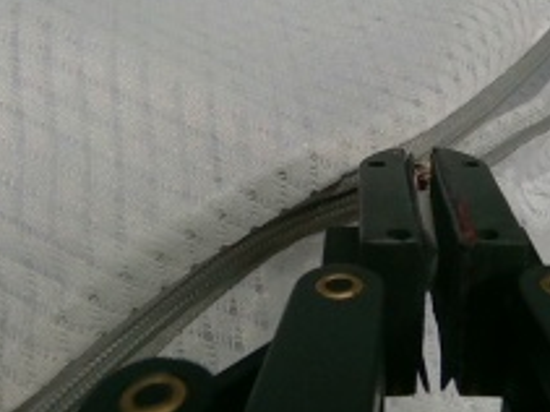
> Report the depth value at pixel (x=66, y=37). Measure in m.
0.159 meters
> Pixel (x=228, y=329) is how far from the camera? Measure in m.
0.126 meters
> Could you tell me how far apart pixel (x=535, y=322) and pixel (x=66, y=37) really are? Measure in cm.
14.1 centimeters
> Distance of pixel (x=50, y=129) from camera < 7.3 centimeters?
No
